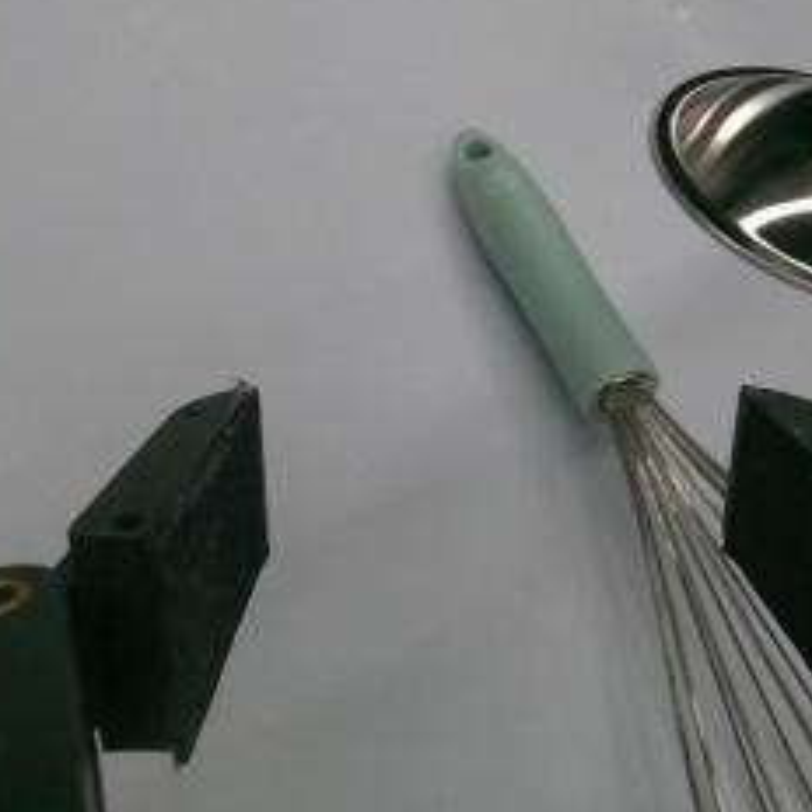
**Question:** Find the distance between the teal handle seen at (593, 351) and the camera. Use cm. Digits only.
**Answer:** 19.5

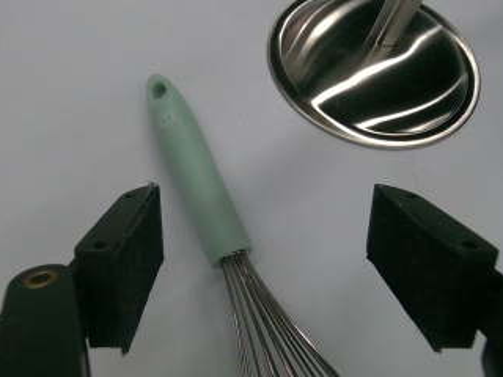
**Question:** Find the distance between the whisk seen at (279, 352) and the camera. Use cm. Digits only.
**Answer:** 15.5

